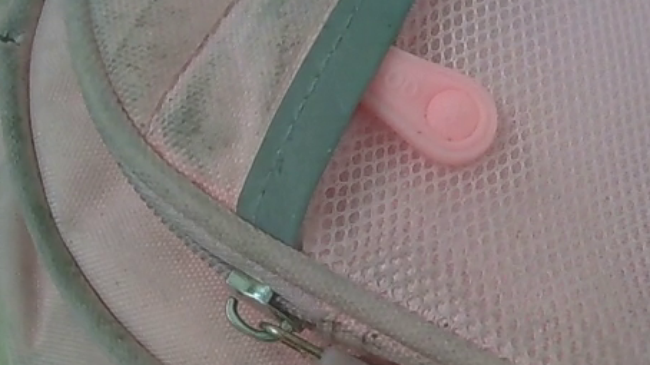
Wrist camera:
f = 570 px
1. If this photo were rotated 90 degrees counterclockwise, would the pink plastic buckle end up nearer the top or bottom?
top
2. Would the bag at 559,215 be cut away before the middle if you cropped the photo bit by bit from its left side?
no
